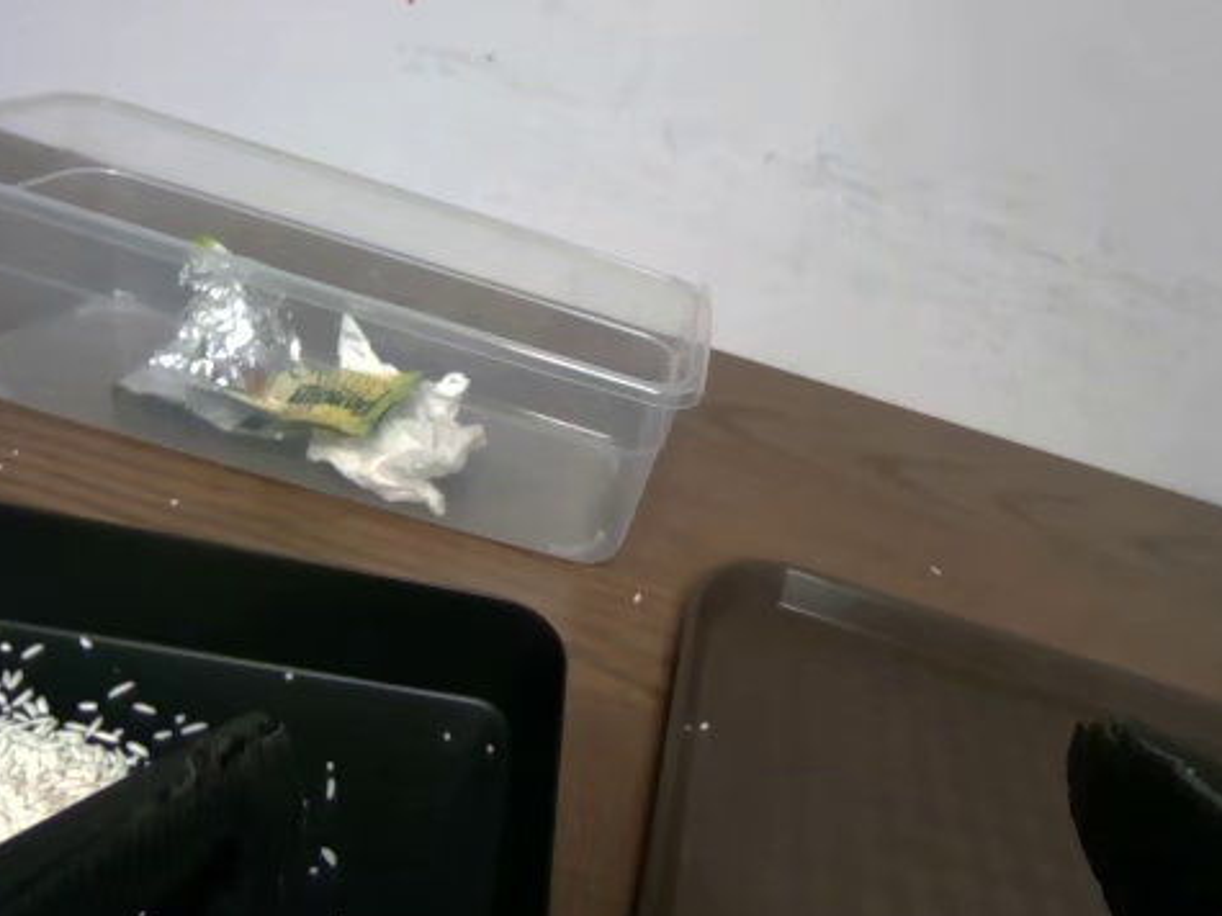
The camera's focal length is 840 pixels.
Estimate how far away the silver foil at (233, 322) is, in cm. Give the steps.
Real size ≈ 4.5 cm
Endpoints: (185, 306), (299, 346)
Size in pixels = √((299 − 185)² + (346 − 306)²) = 121 px
Distance from the camera = focal length × real size / size in pixels = 840 × 4.5 / 121 = 31.2 cm
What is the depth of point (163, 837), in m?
0.075
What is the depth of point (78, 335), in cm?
32.4
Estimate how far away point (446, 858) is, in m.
0.241
